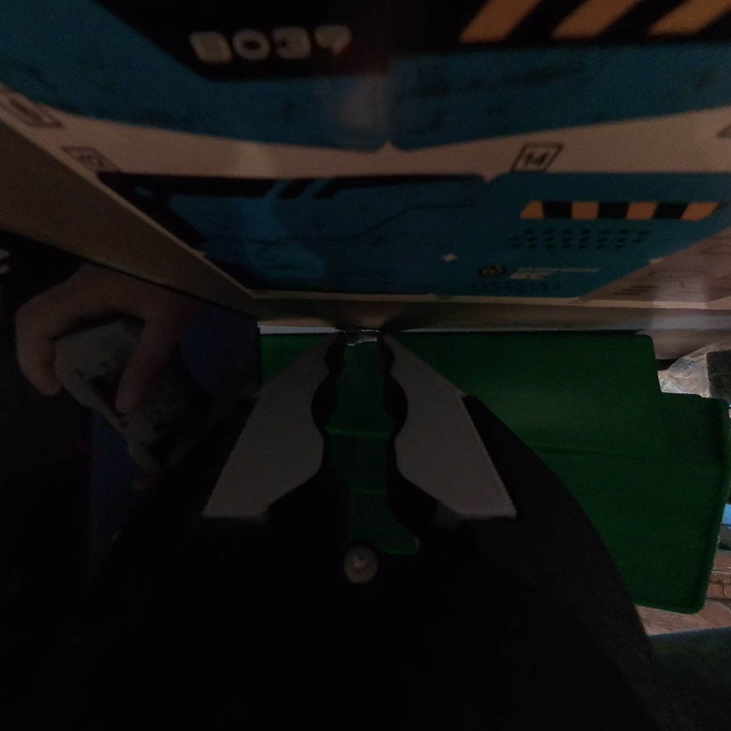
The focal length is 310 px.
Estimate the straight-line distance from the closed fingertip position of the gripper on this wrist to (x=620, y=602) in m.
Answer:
0.123

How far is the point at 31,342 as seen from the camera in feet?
0.206

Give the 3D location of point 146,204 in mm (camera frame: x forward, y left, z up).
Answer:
(51, 37, 27)

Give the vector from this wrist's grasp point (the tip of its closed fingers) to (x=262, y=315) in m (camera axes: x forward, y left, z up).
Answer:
(-0.026, 0.043, 0.006)

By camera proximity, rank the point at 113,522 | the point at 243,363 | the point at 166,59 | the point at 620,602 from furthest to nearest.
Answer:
the point at 243,363 → the point at 113,522 → the point at 620,602 → the point at 166,59

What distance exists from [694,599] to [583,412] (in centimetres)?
6.7

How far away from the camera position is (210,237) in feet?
0.204

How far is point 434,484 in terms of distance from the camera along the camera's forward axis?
0.227ft

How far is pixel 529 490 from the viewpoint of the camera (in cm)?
6.8

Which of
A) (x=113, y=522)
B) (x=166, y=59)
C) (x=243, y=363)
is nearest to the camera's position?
(x=166, y=59)

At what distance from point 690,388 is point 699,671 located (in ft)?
4.038

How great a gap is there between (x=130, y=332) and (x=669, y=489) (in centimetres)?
18.4

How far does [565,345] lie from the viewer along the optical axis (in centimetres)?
13.3

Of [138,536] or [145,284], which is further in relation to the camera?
[145,284]

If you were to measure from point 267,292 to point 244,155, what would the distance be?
5.7 cm

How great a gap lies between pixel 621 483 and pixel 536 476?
7.5 cm

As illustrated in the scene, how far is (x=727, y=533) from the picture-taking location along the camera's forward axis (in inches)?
130.74

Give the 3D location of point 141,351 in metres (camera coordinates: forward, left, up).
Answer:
(0.084, 0.061, 0.004)

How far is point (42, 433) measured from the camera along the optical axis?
63 millimetres

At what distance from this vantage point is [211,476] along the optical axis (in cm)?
7.1

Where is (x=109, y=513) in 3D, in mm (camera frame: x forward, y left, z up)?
(74, 61, -36)

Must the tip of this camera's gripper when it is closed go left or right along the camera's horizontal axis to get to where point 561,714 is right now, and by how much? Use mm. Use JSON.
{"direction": "right", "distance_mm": 24}

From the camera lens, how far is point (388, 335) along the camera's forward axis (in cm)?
13.4

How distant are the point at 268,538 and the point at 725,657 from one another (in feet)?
4.717

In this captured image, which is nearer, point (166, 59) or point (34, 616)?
point (166, 59)

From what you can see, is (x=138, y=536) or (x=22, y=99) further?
(x=138, y=536)
